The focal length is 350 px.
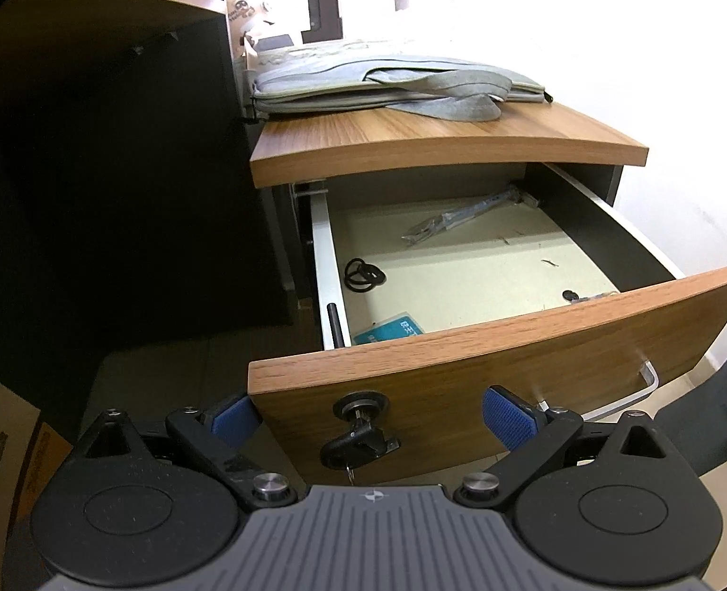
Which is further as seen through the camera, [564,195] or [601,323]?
[564,195]

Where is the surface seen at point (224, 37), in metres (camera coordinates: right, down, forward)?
(-0.240, -0.438, 0.451)

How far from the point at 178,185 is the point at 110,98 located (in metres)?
0.242

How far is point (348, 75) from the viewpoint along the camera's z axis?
338 millimetres

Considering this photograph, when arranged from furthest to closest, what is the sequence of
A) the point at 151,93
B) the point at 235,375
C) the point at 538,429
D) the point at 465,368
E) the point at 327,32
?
1. the point at 327,32
2. the point at 235,375
3. the point at 151,93
4. the point at 465,368
5. the point at 538,429

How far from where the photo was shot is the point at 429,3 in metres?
0.576

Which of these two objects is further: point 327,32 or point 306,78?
point 327,32

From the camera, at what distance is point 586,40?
536mm

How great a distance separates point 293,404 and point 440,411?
59 millimetres

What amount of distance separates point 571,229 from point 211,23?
643 mm

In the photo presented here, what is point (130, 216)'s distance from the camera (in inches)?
24.83

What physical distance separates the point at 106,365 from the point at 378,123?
102.1 centimetres

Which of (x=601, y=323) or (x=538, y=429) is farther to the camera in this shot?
(x=601, y=323)

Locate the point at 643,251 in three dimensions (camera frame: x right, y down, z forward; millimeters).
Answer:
(274, -45, 268)

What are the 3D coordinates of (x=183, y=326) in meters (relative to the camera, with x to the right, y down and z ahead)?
(-0.477, 0.081, 0.851)

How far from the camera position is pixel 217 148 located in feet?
1.917

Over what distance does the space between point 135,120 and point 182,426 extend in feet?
2.221

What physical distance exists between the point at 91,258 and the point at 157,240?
207mm

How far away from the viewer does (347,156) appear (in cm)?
25.4

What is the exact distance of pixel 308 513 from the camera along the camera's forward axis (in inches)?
2.17

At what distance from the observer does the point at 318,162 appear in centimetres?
25.4

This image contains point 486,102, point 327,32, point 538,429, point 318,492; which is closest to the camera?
point 318,492

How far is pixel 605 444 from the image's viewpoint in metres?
0.067
